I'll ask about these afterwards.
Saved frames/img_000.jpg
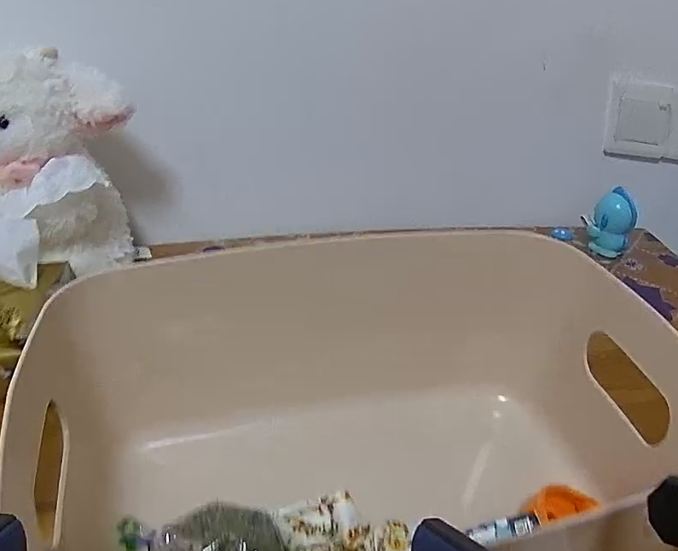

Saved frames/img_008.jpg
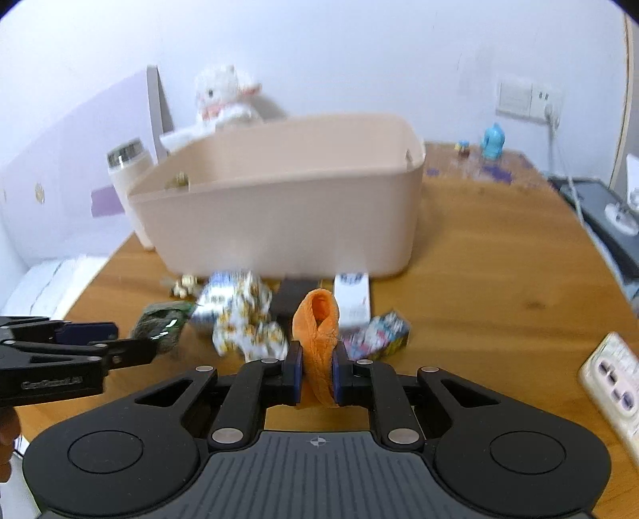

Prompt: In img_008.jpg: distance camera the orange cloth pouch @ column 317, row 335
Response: 12.7 cm

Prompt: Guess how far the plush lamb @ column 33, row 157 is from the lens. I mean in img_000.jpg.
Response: 43.3 cm

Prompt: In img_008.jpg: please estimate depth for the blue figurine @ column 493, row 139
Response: 44.9 cm

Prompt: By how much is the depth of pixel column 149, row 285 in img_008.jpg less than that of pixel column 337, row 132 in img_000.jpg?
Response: 26.5 cm

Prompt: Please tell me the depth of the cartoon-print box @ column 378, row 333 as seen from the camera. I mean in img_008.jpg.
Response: 21.1 cm

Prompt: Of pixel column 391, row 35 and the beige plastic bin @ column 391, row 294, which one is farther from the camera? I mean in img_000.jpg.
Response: pixel column 391, row 35

